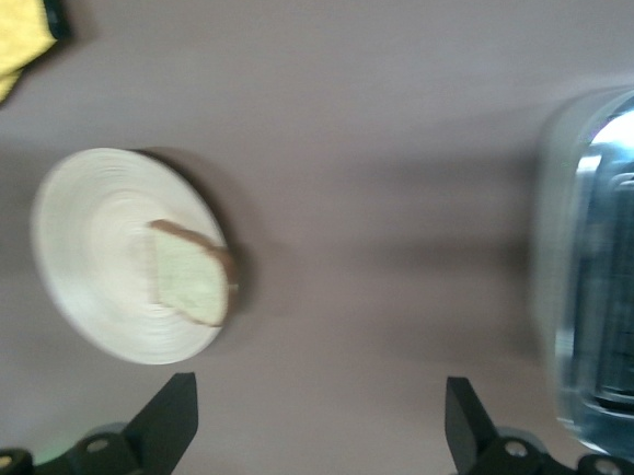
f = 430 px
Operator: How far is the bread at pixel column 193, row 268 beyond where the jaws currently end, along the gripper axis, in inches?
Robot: 14.6
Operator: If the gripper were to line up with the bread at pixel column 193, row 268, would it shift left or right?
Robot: left
